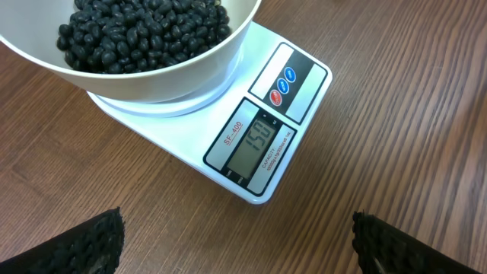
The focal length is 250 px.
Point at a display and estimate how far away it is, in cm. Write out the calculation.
Location: (244, 160)
Edge pixels: (237, 173), (266, 123)
Size in pixels = sqrt((266 - 237)**2 + (173 - 123)**2) = 58 px
Actual size ~ 5.0 cm
Distance = focal length * actual size / size in pixels = 250 * 5.0 / 58 = 21.6 cm
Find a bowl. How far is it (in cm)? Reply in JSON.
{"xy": [33, 18], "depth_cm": 16.6}
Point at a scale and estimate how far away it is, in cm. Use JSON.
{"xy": [230, 128], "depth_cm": 20.8}
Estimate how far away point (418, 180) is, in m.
0.232
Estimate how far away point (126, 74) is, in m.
0.122
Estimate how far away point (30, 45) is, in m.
0.150
